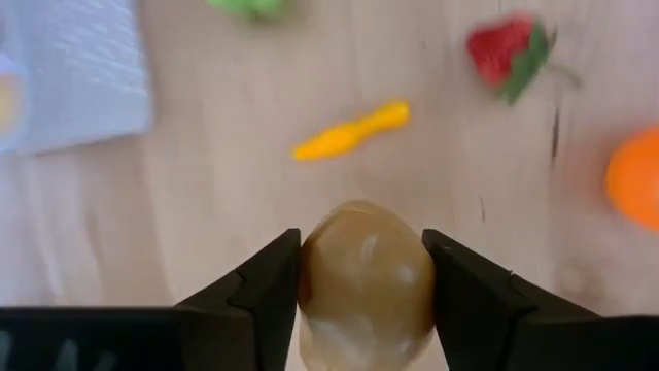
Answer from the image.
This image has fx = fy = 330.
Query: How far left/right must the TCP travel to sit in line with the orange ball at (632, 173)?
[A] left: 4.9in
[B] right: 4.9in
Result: [B] right: 4.9in
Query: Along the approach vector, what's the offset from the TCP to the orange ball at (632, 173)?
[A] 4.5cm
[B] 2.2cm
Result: [A] 4.5cm
